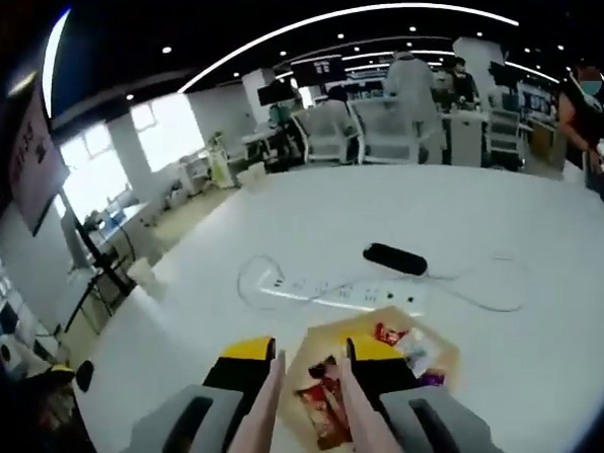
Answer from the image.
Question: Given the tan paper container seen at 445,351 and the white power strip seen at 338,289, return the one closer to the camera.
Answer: tan paper container

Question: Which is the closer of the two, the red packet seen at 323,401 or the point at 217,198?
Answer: red packet seen at 323,401

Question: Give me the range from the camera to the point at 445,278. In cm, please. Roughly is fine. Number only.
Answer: 28

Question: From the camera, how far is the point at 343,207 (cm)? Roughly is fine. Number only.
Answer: 56

